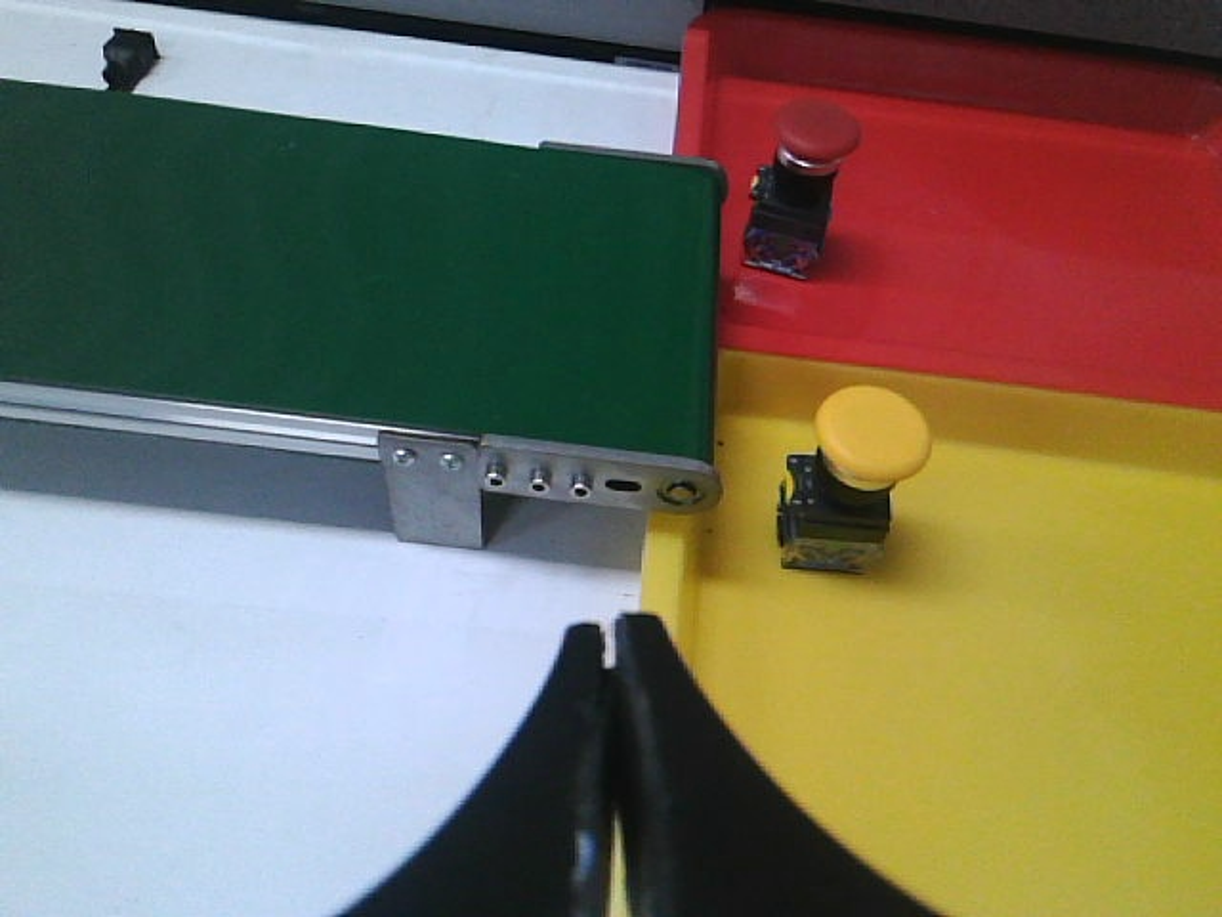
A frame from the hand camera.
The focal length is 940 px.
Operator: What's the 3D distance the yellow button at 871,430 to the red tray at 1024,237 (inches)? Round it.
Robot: 9 inches
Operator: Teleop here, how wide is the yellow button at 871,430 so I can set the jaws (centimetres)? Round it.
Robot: 4 centimetres
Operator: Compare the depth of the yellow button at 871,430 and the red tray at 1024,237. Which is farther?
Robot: the red tray
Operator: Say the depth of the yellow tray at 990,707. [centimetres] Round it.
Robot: 34 centimetres
